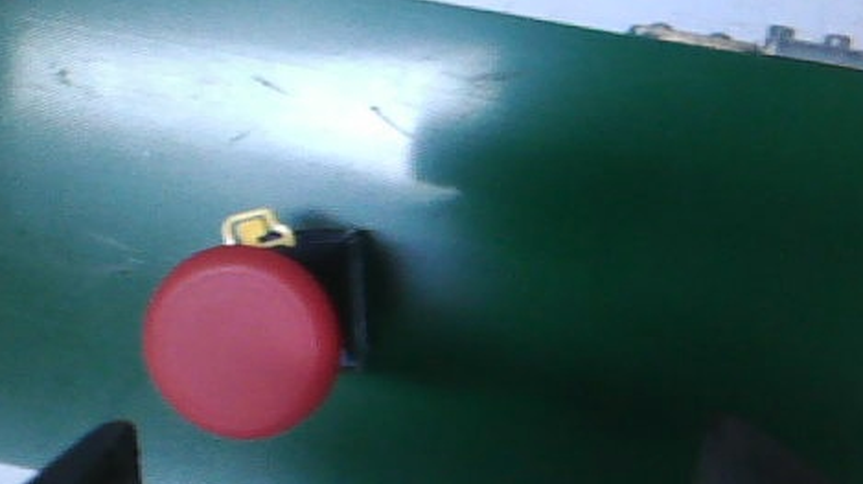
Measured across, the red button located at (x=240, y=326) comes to 3 centimeters.
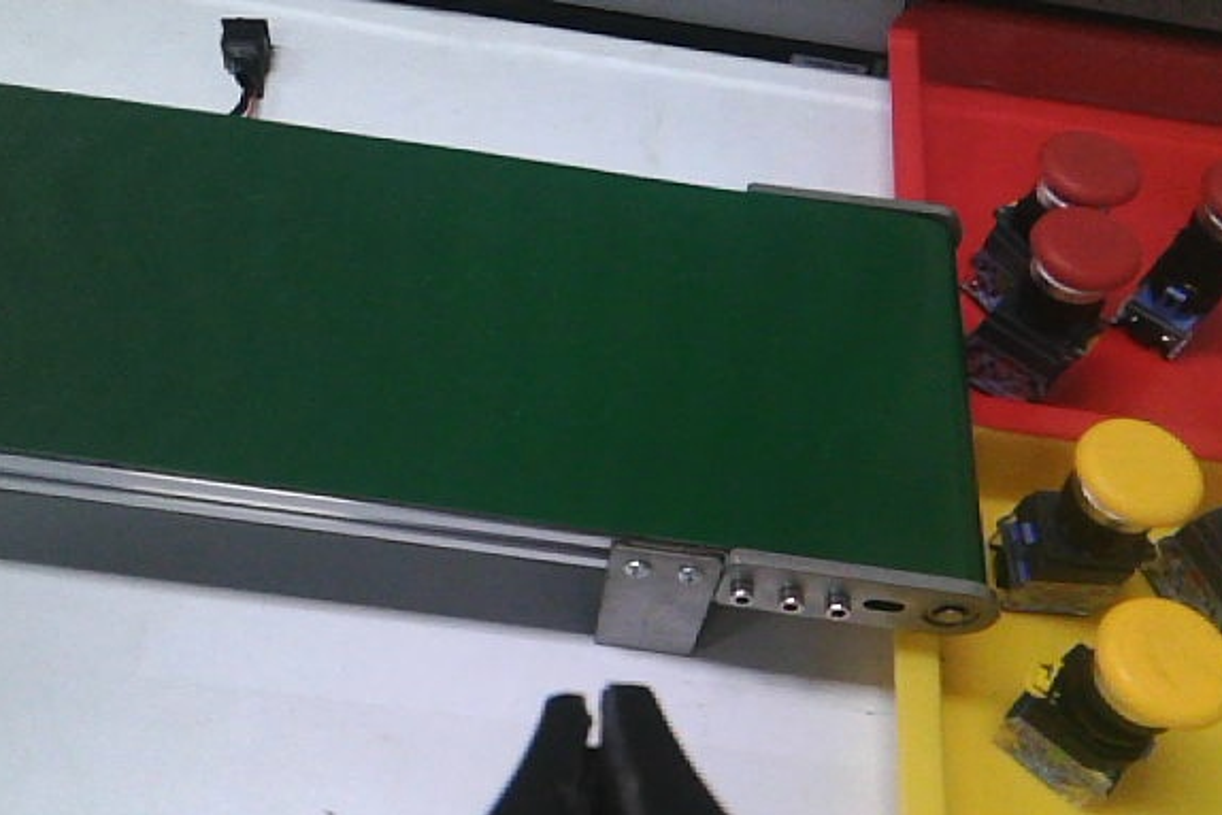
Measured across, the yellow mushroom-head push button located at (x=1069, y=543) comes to 4 centimeters.
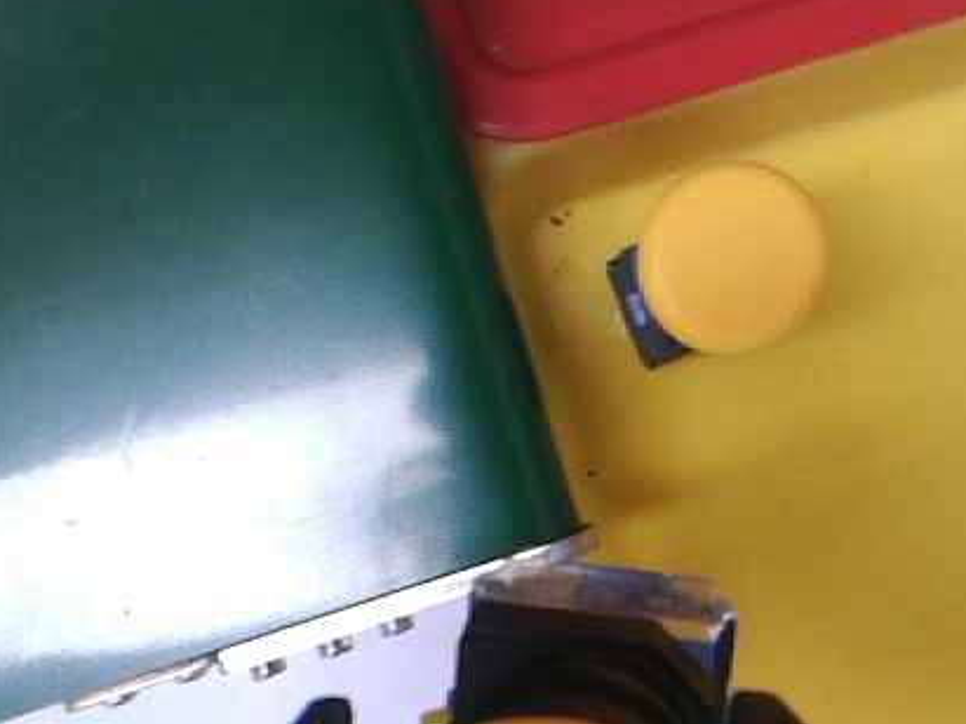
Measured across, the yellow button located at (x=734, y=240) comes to 4 centimeters.
